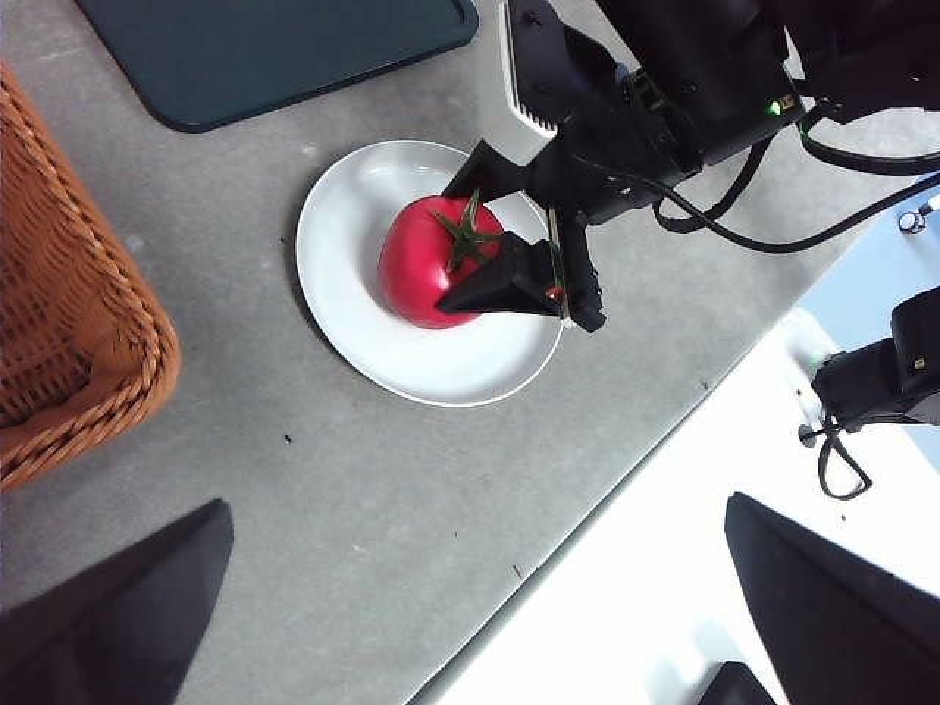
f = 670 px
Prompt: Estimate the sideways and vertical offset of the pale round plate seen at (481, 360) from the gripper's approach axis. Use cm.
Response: 0.1 centimetres left and 8.8 centimetres down

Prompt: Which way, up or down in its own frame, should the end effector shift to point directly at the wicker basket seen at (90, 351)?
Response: down

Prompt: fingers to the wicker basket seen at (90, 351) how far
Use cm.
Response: about 29.0 centimetres

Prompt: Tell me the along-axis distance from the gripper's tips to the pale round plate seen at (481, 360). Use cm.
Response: about 30.6 centimetres

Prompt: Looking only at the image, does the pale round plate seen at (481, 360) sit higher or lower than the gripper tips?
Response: higher

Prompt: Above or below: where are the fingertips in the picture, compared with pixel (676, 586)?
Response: above

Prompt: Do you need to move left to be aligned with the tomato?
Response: yes

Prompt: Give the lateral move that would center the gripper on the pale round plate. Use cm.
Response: 0.1 centimetres left

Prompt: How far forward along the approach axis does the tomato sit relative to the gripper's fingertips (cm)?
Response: about 27.2 centimetres

